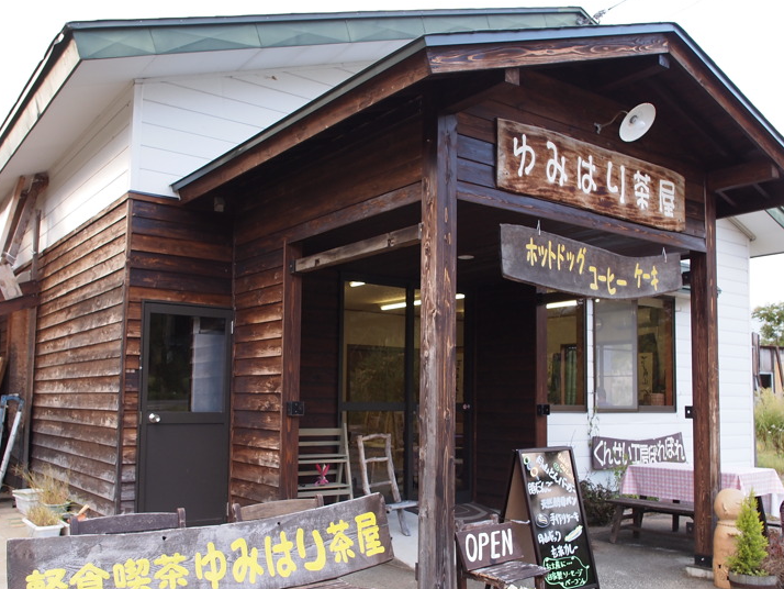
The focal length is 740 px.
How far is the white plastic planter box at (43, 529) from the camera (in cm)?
573.0
